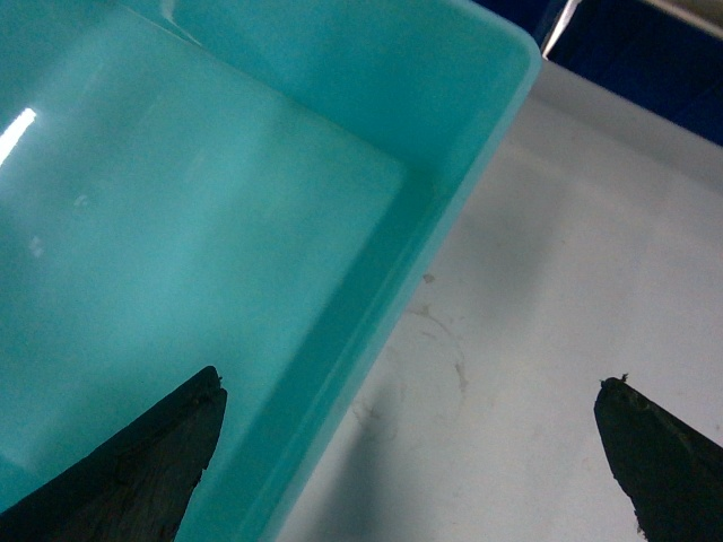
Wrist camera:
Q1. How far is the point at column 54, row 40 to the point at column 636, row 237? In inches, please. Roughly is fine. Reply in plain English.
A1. I'd say 13 inches.

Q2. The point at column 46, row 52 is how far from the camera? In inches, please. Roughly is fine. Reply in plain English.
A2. Roughly 9 inches from the viewpoint.

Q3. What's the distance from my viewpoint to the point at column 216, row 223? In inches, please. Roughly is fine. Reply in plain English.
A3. Somewhere near 9 inches.

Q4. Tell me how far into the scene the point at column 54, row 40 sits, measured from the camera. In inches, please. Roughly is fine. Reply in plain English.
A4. Roughly 10 inches from the viewpoint.

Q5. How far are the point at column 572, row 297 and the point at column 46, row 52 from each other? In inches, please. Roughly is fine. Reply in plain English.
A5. Roughly 12 inches.

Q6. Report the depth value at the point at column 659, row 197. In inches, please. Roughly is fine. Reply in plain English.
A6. Estimated at 11 inches.

